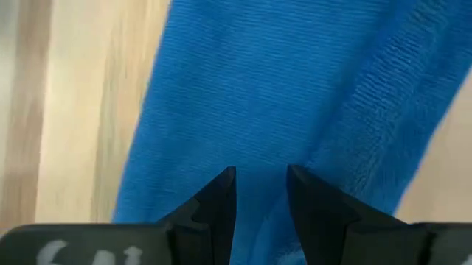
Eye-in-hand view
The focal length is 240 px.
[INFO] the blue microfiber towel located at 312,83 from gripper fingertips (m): 0.050
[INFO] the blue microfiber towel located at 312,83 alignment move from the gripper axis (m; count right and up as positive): 0.025, 0.040
